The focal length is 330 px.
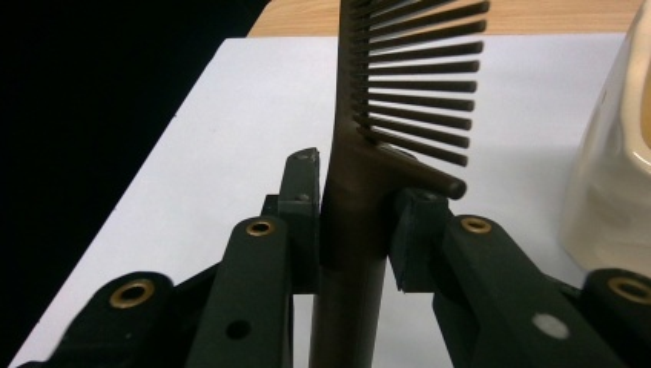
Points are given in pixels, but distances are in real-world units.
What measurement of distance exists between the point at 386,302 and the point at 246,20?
1.276m

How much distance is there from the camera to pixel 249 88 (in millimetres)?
360

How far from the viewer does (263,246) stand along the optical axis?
68 millimetres

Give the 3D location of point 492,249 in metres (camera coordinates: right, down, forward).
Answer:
(0.034, 0.013, 0.068)

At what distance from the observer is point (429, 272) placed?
8.3cm

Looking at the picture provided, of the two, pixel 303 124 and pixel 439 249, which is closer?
pixel 439 249

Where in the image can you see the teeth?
(422,85)

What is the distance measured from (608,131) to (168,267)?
1.020 feet

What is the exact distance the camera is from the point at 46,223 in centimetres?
75.6

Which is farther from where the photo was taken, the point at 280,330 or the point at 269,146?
the point at 269,146

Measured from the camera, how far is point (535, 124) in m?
0.218

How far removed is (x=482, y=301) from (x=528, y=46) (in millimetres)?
257

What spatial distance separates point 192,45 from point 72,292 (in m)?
0.919

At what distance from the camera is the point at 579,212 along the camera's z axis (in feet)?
0.476

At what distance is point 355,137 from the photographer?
3.37 inches

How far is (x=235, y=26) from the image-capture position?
1193mm

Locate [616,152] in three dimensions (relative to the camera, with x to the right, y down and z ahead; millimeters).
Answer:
(88, -10, 100)

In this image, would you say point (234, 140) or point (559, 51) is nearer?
point (559, 51)
